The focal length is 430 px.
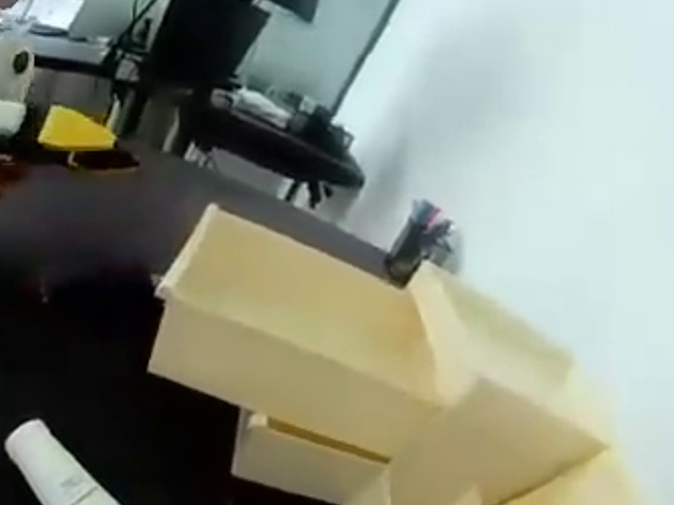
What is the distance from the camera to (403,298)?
329mm

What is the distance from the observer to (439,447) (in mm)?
238

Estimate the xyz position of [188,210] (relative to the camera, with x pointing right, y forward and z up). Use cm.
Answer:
(-19.4, 54.4, 6.1)

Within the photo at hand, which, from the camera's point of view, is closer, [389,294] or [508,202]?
[389,294]

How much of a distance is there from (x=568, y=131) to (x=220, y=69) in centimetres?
94.8

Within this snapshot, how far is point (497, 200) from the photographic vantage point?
711mm

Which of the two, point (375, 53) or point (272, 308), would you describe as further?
point (375, 53)

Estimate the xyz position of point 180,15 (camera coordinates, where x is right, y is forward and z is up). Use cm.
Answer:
(-34.8, 91.0, 62.1)

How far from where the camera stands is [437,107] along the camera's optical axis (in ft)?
3.728

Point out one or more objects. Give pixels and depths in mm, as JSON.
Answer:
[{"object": "dark pen holder", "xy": [419, 236], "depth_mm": 725}, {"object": "smaller drawer", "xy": [310, 459], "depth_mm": 239}]

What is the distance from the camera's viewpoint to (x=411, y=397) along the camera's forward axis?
0.734 feet

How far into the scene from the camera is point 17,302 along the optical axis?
0.847 feet

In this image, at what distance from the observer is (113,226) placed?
0.417 meters

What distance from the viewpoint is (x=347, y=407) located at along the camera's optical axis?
0.740ft

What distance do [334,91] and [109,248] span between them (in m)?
2.330

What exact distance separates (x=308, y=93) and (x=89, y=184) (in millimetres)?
2194

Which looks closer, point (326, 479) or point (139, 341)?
point (326, 479)

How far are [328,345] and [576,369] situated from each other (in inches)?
11.95
